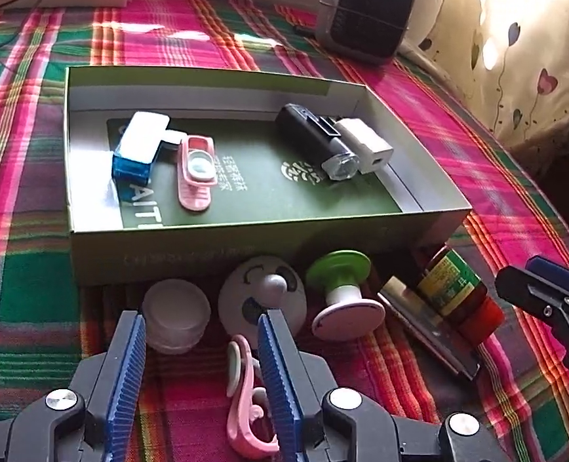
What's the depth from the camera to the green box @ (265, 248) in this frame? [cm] approximately 18.4 cm
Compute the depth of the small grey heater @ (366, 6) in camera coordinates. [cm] approximately 43.4 cm
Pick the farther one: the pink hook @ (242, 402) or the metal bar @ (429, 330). the metal bar
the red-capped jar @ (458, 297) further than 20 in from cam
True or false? false
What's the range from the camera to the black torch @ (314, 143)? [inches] approximately 10.6 in
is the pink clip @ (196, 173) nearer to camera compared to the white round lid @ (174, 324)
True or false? false
